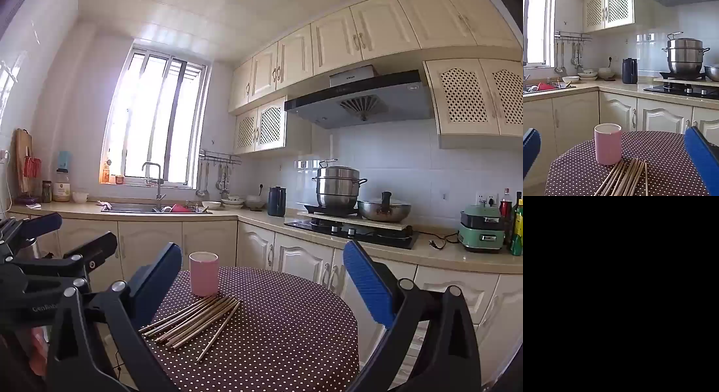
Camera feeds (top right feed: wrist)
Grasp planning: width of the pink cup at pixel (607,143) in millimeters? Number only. 79
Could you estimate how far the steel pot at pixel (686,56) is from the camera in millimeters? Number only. 1155
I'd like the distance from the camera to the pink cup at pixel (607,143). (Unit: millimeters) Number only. 487
